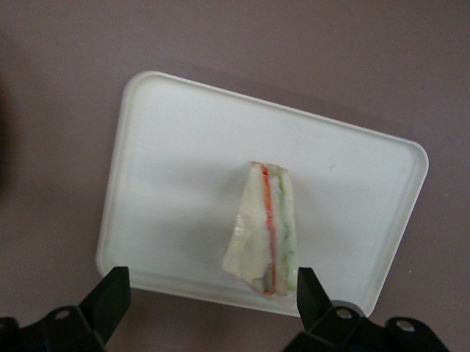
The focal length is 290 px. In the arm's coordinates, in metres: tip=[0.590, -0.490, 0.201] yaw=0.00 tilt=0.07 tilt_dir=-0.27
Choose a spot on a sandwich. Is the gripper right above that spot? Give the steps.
Sandwich: pixel (264, 231)
Where the gripper would land: (215, 193)
Gap right in the image ~ 0.058 m
Gap up in the image ~ -0.045 m
Image right, in the arm's axes = (cos(yaw), sin(yaw)) = (cos(0.00), sin(0.00)) = (1.000, 0.000)
Image up, in the arm's axes = (-sin(yaw), cos(yaw)) = (0.000, 1.000)
Move = gap right * image right + gap up * image up = 0.058 * (1.000, 0.000) + (-0.045) * (0.000, 1.000) = (0.058, -0.045) m
Target = tip + move = (0.590, -0.490) + (0.058, -0.045) = (0.648, -0.535) m
Length of the move = sqrt(0.058**2 + (-0.045)**2) = 0.073 m
Lined up (within 0.02 m)? 0.073 >= 0.02, so no
